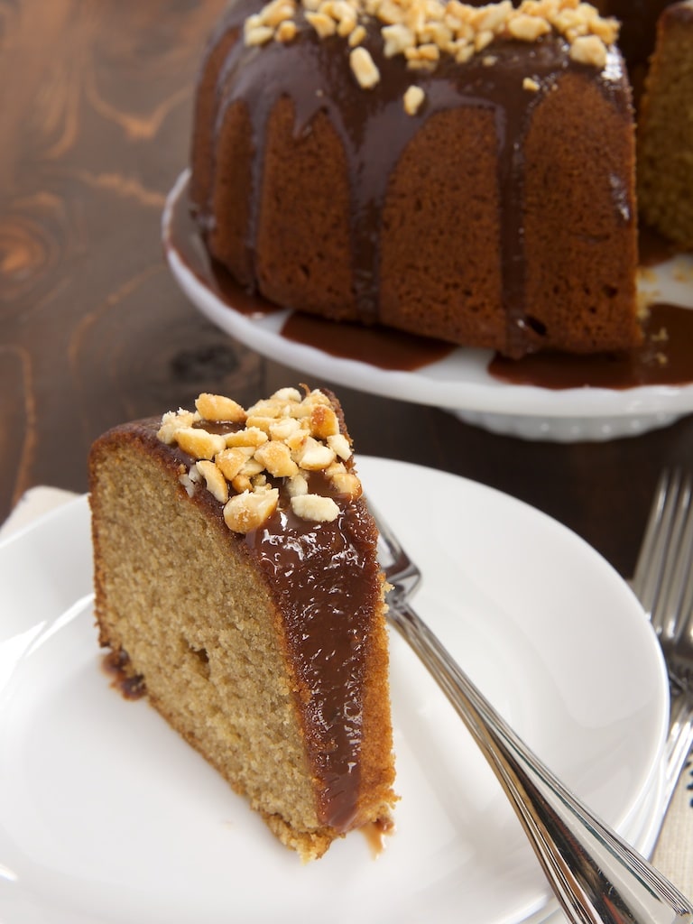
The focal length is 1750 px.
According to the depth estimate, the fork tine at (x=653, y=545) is four hundred seventy millimetres from the camera.
